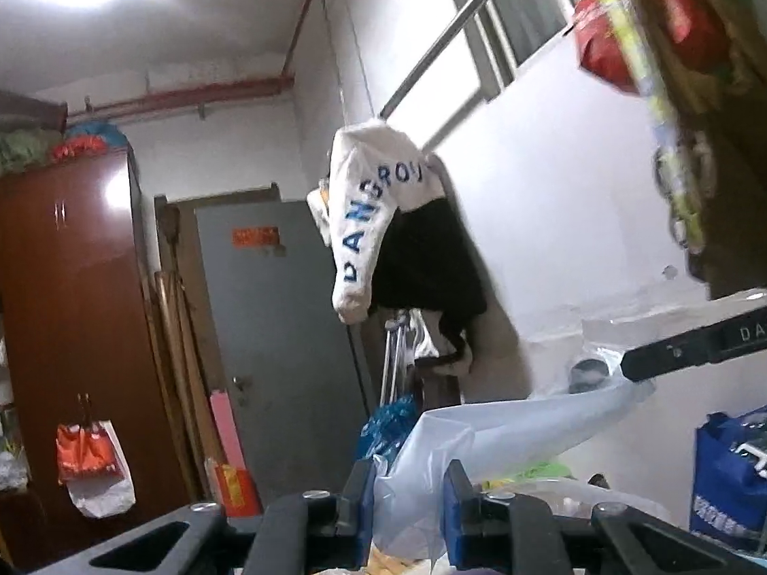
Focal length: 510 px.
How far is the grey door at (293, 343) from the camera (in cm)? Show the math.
Physical span ≈ 72.2 cm
Opposite edges: (223, 358), (347, 332)
Span in pixels = √((347 - 223)² + (358 - 332)²) = 127 px
Distance from the camera = focal length · physical span / span in pixels = 510 · 72.2 / 127 = 289.9 cm
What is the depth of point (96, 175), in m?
2.09
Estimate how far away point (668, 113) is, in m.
0.54
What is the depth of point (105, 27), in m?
2.02
